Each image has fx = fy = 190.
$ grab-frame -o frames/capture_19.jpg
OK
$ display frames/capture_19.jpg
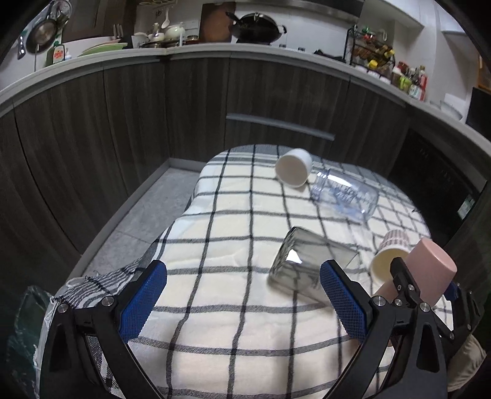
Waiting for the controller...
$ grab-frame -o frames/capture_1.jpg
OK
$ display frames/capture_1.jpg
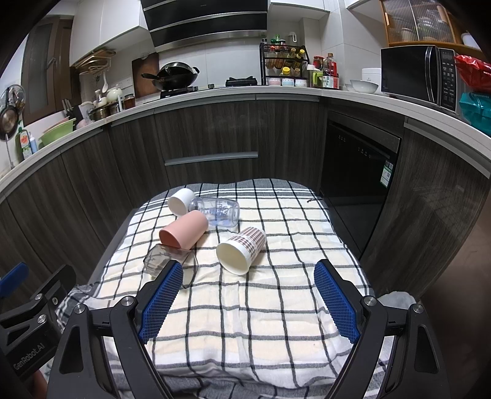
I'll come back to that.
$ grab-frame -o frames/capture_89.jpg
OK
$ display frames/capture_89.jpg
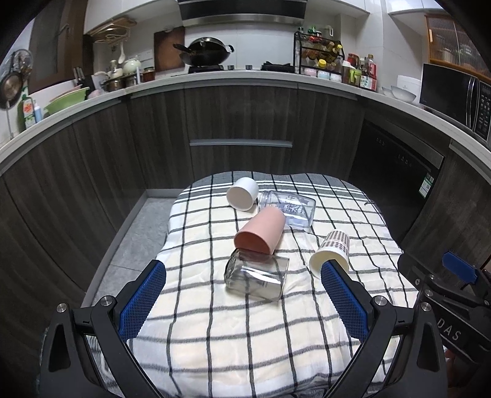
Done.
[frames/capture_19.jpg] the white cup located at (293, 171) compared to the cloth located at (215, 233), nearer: The cloth
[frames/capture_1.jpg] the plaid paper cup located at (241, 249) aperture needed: 6.3 cm
